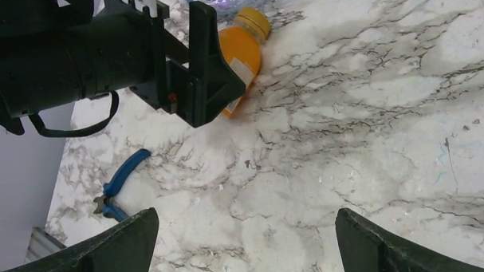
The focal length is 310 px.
Best lateral move for the gripper to clear the marble at (375, 112): left.
Which way the marble at (375, 112) moves to reach the orange bottle at (242, 39), left or right in the image: left.
In image terms, the vertical direction the orange bottle at (242, 39) must move to reach the marble at (375, 112) is down.
